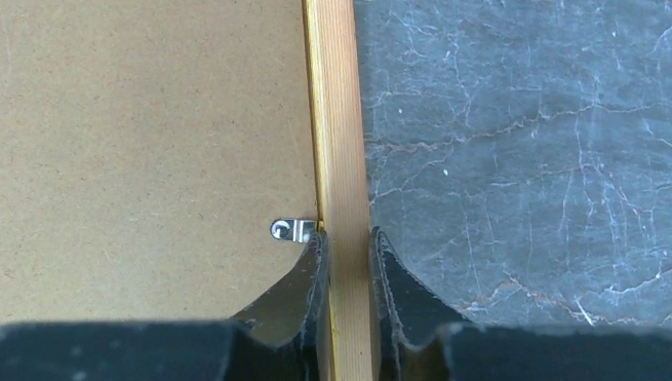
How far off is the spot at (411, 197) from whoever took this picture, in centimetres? About 16.8 centimetres.
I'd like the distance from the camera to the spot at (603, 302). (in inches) About 7.0 inches.
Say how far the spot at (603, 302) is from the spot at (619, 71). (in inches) About 3.8 inches.
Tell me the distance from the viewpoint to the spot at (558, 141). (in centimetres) About 17.4 centimetres.
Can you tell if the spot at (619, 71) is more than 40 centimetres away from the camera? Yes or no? No.
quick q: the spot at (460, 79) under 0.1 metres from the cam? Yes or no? No.
